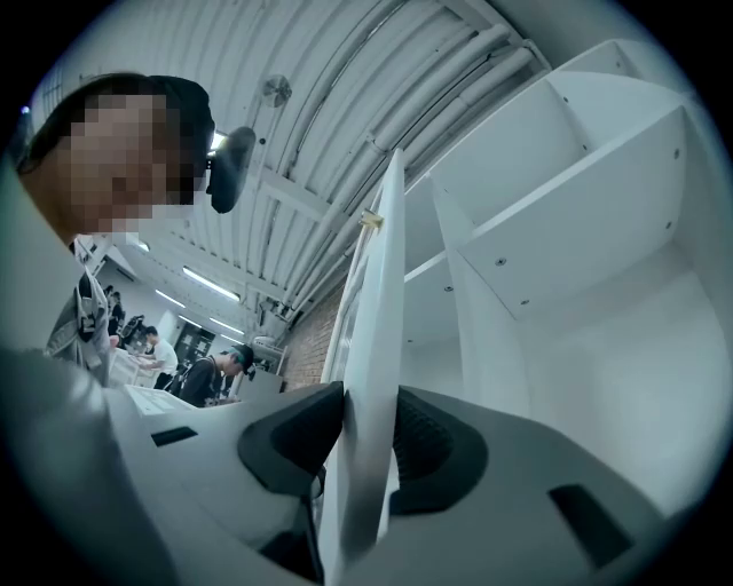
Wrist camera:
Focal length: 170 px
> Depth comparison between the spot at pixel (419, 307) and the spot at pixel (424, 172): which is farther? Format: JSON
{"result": "spot at pixel (424, 172)"}
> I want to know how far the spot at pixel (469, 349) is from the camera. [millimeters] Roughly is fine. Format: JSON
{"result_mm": 135}
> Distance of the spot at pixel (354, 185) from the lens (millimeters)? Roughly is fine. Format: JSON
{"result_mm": 998}
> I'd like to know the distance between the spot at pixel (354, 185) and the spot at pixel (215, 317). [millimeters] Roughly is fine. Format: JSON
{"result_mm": 5473}
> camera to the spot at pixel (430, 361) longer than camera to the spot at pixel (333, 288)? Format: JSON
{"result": false}
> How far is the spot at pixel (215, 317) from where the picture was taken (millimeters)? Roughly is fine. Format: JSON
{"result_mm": 4109}
